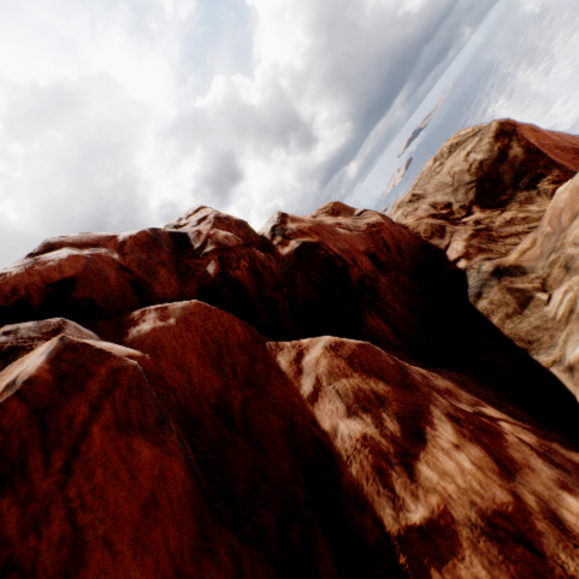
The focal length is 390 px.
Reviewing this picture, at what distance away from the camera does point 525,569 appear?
156 inches

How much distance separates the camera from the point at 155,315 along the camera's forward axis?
673 centimetres

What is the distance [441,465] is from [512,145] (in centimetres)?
1637

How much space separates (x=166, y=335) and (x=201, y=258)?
4471 millimetres

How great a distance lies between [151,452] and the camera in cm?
371

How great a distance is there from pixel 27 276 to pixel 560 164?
18498 millimetres

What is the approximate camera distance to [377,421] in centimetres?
571

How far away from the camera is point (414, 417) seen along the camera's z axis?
19.2ft

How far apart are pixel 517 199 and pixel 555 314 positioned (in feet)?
28.3

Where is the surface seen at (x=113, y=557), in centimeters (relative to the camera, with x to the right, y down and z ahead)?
(-141, 215, 312)

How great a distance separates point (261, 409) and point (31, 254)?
18.6 feet

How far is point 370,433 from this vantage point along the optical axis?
547cm

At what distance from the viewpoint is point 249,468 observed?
219 inches

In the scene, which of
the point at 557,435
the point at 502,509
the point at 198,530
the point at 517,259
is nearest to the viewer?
the point at 198,530

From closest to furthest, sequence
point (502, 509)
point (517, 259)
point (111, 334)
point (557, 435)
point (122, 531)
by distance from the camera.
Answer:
point (122, 531)
point (502, 509)
point (111, 334)
point (557, 435)
point (517, 259)

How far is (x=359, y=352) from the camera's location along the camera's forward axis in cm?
720

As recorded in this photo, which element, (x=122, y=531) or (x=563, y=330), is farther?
(x=563, y=330)

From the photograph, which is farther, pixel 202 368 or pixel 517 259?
pixel 517 259

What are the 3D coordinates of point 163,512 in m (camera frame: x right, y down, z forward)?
(-1.13, 1.99, 3.48)

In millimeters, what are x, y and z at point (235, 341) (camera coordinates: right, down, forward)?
(-1060, 999, 7497)

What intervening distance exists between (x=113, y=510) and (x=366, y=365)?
15.3ft

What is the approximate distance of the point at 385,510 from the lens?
4.68m

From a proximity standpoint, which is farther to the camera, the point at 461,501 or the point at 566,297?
the point at 566,297
